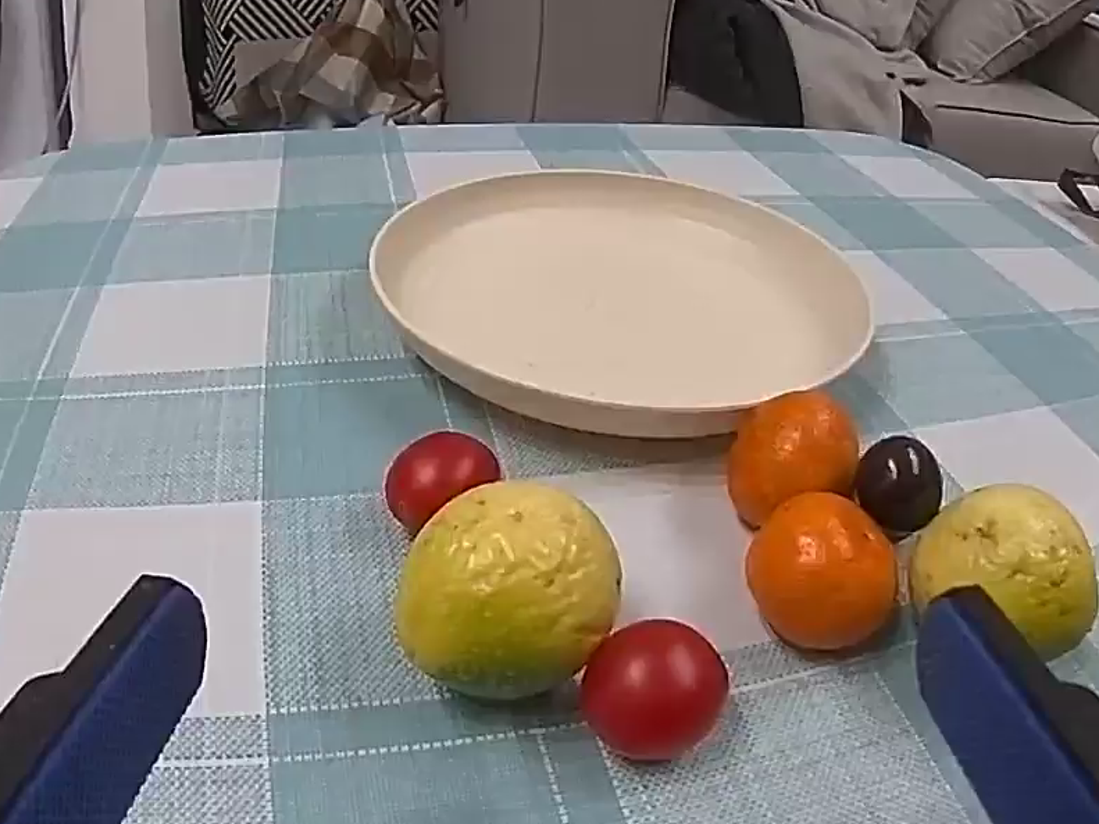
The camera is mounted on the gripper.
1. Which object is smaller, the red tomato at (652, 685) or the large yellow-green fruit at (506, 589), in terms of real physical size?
the red tomato
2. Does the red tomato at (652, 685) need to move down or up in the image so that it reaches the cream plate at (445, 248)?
up
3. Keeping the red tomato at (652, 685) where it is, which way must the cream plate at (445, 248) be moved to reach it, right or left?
right
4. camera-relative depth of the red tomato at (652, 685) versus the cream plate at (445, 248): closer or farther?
closer
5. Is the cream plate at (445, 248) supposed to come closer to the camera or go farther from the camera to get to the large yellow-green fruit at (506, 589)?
closer
